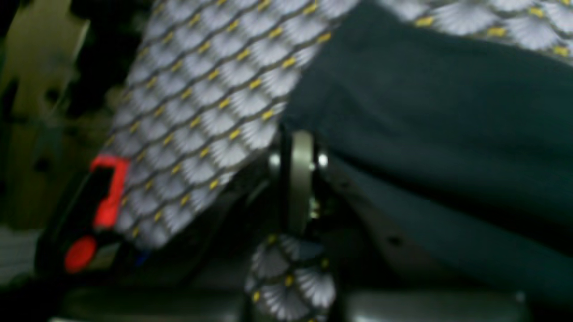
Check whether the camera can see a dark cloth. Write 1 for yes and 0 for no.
1
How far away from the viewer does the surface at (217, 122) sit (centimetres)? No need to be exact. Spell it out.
Nineteen centimetres
